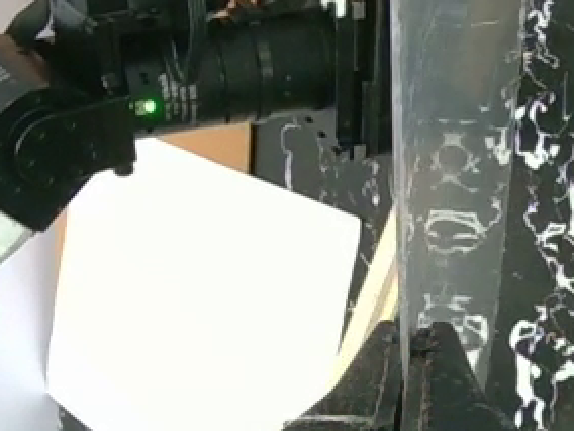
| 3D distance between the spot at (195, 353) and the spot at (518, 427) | 33.5 centimetres. |
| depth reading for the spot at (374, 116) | 48.3 centimetres. |
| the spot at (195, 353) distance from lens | 77.5 centimetres. |
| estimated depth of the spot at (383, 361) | 12.0 centimetres. |
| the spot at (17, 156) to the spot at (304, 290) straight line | 29.3 centimetres. |
